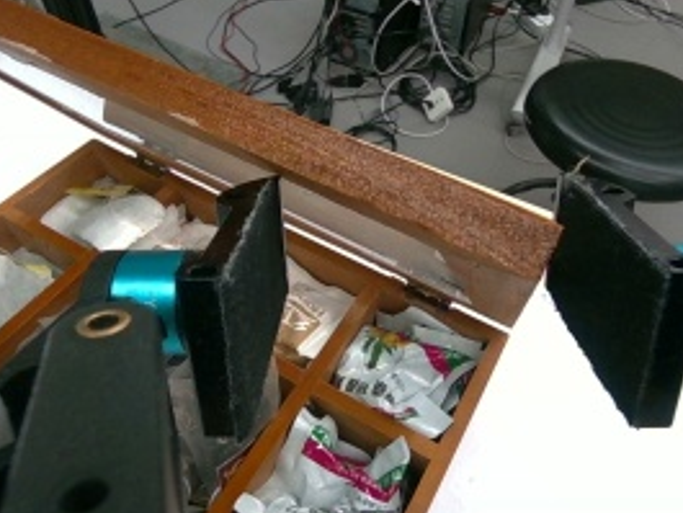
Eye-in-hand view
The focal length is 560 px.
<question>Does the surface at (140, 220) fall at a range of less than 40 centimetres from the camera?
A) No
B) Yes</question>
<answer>B) Yes</answer>
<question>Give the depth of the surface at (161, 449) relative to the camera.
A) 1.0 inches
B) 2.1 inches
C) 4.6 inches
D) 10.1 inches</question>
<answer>B) 2.1 inches</answer>
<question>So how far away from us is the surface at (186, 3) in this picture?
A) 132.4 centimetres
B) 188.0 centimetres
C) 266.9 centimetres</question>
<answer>B) 188.0 centimetres</answer>
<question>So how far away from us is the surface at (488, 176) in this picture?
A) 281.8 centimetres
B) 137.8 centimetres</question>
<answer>B) 137.8 centimetres</answer>
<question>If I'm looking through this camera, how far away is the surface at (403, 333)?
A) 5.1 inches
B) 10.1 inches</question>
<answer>B) 10.1 inches</answer>
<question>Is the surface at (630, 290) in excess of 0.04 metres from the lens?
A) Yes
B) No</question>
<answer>A) Yes</answer>
